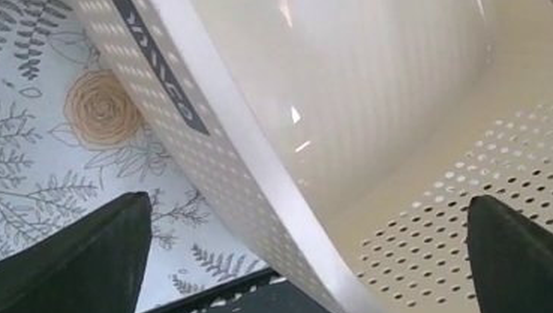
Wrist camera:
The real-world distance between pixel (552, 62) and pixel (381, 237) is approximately 170mm.
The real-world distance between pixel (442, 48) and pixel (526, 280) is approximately 346mm.
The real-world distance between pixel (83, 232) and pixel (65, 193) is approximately 222mm.
